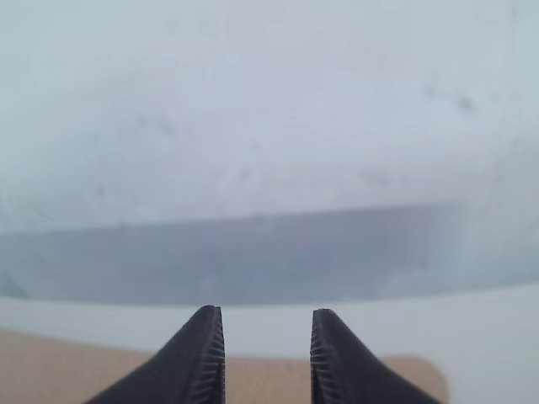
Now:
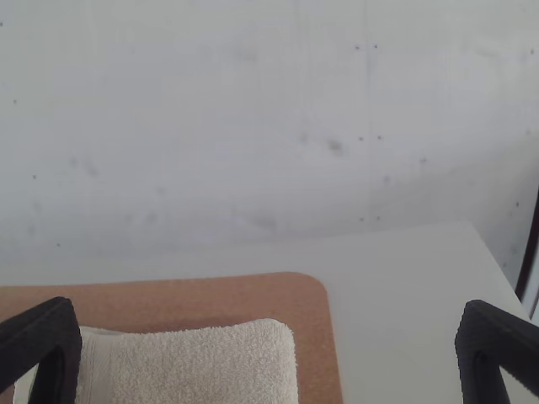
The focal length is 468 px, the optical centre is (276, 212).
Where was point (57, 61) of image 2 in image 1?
[102, 36]
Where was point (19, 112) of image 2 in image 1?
[66, 92]
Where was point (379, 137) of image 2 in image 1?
[505, 118]
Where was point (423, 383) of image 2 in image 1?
out of view
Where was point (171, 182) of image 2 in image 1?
[265, 157]
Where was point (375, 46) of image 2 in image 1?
[509, 21]
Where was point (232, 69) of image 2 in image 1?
[335, 39]
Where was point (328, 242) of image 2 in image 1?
[456, 315]
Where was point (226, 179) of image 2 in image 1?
[330, 154]
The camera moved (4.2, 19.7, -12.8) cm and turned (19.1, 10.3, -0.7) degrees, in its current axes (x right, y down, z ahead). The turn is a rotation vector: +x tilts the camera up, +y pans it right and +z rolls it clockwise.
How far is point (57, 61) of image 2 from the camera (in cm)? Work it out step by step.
In image 1: (102, 36)
Lens distortion: too large to triangulate
Estimated depth ≈ 65.9 cm
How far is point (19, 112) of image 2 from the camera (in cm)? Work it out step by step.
In image 1: (66, 92)
Lens distortion: too large to triangulate
Estimated depth ≈ 69.9 cm
